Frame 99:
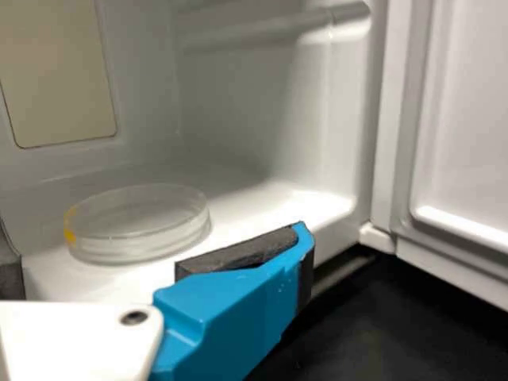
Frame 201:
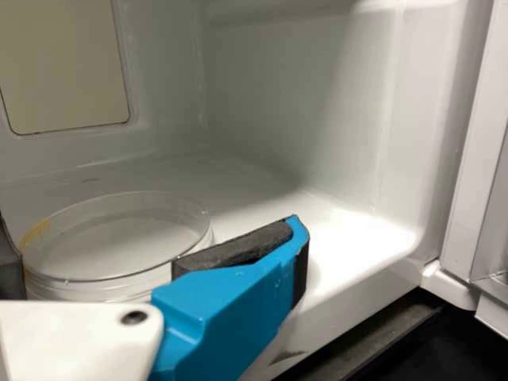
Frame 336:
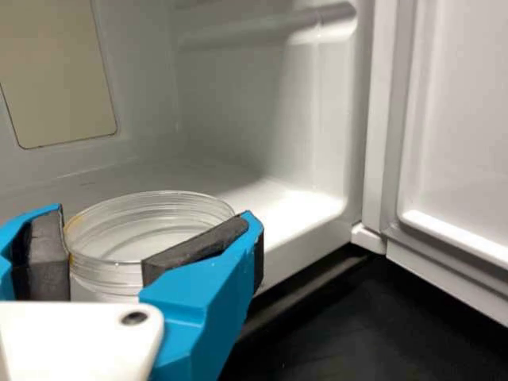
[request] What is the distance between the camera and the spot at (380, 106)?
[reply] 232 mm
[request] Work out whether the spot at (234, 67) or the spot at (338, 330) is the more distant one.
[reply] The spot at (234, 67)
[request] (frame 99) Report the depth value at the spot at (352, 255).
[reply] 285 mm
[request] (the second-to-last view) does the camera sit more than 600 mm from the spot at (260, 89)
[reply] No
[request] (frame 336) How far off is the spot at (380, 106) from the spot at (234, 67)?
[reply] 159 mm
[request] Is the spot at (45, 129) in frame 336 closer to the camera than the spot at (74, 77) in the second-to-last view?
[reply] No
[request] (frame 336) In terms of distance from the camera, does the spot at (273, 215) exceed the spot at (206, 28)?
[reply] No
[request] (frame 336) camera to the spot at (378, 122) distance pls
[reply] 237 mm
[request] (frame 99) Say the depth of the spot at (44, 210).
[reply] 309 mm
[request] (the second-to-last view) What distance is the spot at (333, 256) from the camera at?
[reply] 189 mm
